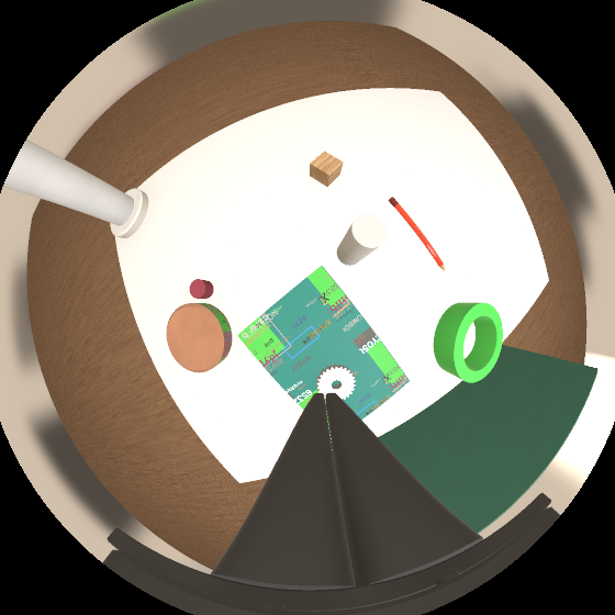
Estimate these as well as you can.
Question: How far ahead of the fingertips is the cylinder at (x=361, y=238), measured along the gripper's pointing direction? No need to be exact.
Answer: ~0.03 m

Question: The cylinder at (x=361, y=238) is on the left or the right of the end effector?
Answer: right

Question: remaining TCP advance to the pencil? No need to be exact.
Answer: ~0.11 m

